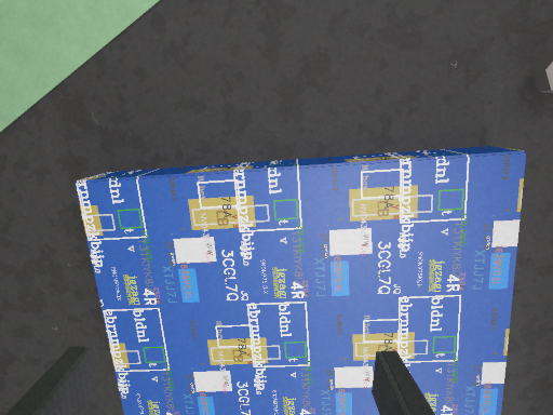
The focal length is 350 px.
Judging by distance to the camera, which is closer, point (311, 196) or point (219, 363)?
point (311, 196)

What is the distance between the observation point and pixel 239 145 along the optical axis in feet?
0.570

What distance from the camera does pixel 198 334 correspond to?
16.9 centimetres

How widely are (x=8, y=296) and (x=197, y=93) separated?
160mm

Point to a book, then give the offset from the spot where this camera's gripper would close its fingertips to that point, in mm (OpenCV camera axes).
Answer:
(307, 280), offset (28, -20, 45)

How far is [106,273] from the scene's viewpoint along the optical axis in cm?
16.3

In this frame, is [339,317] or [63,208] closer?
[339,317]

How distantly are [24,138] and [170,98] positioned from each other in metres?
0.079

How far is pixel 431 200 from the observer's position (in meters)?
0.148

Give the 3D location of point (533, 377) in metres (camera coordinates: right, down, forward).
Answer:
(0.145, 0.096, 0.198)

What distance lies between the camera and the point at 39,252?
7.59 inches

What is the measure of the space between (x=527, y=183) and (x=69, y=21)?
3.330 ft

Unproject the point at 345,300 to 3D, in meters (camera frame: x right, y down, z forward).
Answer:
(0.032, 0.043, 0.161)

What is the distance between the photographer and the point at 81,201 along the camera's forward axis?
0.155m

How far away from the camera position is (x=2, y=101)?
0.897m

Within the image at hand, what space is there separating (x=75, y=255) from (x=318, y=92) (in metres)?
0.156

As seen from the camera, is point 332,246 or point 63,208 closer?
point 332,246

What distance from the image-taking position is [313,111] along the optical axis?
0.552ft
